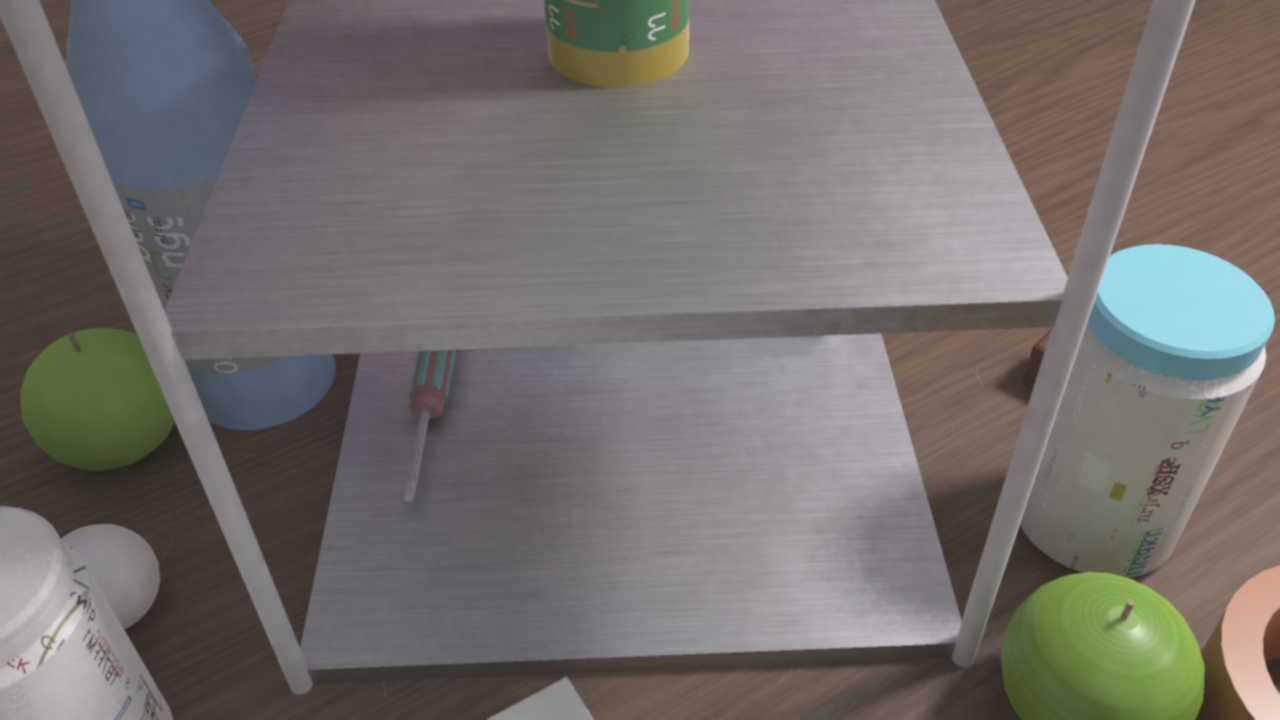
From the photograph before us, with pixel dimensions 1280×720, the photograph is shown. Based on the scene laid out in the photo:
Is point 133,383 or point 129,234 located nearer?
point 129,234

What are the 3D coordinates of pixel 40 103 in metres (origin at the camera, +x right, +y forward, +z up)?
(-0.150, 0.287, 0.064)

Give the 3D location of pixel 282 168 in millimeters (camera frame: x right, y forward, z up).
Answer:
(-127, 409, 68)

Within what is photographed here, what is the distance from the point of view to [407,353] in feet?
2.01

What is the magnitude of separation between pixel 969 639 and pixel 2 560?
0.36 metres

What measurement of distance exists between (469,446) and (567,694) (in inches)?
6.44

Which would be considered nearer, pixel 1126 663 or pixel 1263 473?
pixel 1126 663

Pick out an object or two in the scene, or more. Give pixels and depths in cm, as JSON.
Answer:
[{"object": "jar", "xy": [1147, 408], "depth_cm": 43.9}]

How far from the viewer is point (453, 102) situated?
43.9 cm

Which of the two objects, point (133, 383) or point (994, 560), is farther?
point (133, 383)

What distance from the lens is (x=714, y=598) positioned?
1.633 feet

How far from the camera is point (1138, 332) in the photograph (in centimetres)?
42.8

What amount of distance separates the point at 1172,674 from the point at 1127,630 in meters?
0.02

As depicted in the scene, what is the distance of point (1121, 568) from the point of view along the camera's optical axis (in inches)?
19.81

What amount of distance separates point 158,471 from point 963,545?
0.39 metres

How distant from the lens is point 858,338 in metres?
0.62

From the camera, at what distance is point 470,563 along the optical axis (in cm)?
51.3

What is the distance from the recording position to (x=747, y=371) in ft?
1.97
